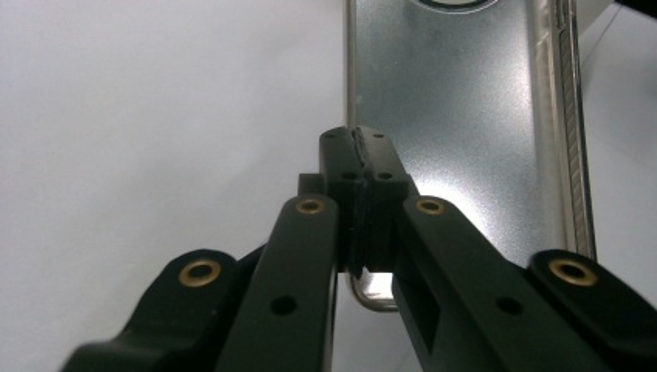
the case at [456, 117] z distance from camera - 14.3 centimeters
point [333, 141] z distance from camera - 11.0 centimeters
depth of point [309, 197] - 8.5 centimeters
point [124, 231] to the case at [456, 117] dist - 17.5 centimeters
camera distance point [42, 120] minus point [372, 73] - 6.1 centimeters
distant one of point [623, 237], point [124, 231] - point [623, 237]
